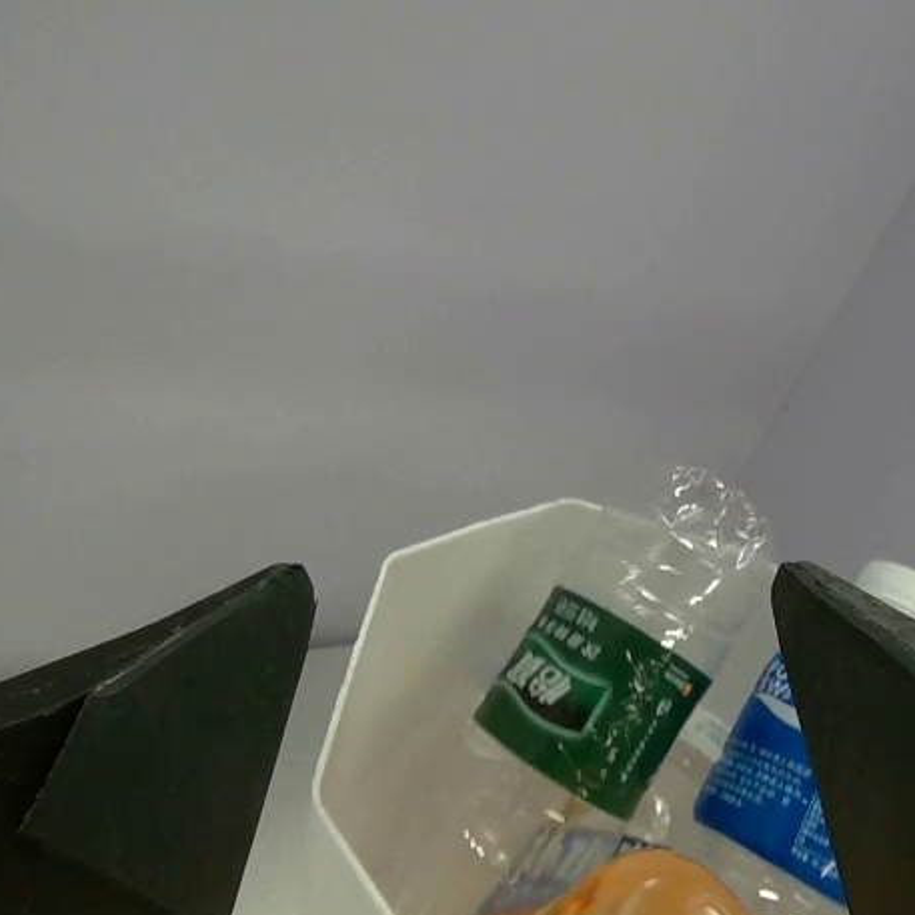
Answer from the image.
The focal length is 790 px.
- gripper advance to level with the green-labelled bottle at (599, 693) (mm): 17
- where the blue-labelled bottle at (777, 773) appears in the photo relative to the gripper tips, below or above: below
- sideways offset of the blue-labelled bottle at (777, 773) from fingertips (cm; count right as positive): 6.9
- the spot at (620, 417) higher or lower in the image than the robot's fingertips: higher
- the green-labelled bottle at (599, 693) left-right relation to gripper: right
